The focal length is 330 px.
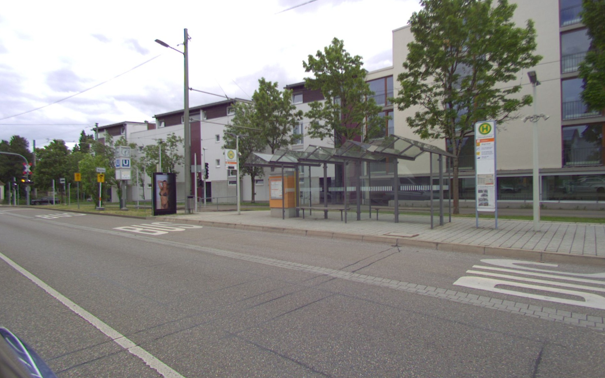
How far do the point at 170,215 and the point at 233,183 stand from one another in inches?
684

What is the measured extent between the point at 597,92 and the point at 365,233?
464 inches

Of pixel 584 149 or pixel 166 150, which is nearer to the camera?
pixel 584 149

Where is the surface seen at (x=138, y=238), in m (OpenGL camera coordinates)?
(-5.64, -1.66, -11.33)

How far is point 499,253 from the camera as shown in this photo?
23.7 ft

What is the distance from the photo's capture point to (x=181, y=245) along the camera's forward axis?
9756 millimetres

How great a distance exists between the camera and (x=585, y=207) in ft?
60.9

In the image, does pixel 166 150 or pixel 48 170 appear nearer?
pixel 166 150

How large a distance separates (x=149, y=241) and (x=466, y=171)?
67.5 ft

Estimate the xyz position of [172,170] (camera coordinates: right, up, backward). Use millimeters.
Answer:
(-14877, 2019, -37789)

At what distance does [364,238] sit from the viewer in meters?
9.24

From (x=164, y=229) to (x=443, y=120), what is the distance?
16.6 m

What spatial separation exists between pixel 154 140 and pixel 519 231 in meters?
43.3

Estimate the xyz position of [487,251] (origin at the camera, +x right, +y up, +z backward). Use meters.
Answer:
(3.97, -1.31, -7.32)

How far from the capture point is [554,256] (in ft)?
21.8

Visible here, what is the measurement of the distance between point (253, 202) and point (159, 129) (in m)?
18.8

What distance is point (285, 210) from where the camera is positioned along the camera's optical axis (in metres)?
14.3

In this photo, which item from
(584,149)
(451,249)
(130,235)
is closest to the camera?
(451,249)

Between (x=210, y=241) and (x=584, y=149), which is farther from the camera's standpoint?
(x=584, y=149)

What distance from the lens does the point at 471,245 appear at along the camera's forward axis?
24.8ft

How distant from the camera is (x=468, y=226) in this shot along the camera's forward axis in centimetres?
1049

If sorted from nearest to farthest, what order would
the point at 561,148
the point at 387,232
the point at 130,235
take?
the point at 387,232 < the point at 130,235 < the point at 561,148

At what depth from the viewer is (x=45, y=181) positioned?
51067 millimetres
